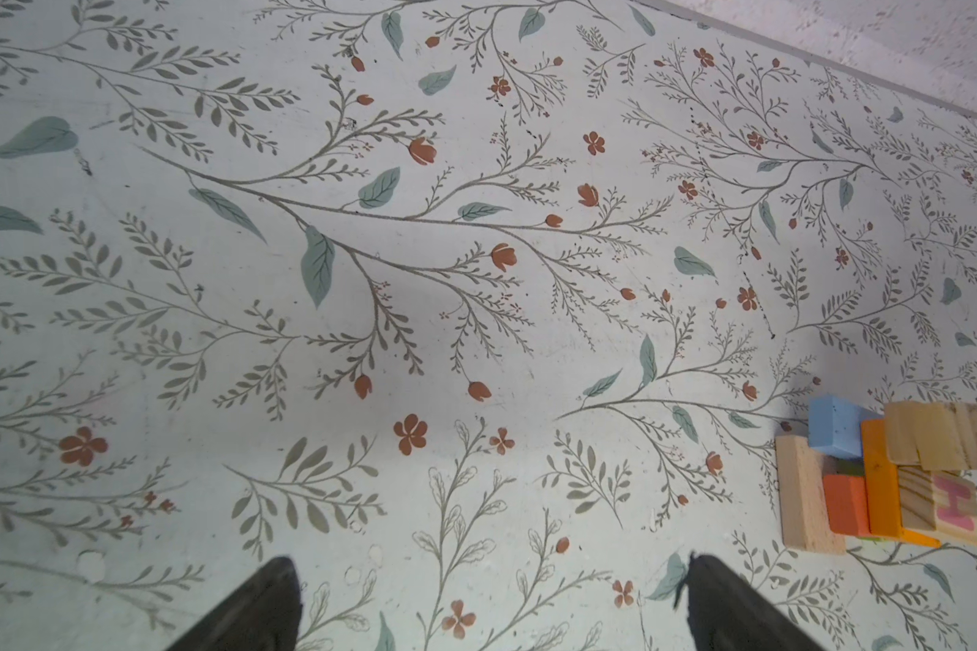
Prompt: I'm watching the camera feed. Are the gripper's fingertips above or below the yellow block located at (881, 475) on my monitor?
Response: Below

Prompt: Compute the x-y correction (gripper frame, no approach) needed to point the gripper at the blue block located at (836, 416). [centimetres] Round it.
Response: Right by 20 centimetres, down by 5 centimetres

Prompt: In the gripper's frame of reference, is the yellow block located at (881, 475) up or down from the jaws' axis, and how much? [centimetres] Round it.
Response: Down by 7 centimetres

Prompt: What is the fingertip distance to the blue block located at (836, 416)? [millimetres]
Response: 241 millimetres

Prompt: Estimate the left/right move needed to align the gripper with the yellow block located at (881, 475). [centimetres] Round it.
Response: Right by 21 centimetres

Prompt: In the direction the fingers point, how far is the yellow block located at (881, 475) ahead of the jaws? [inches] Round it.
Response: 4 inches

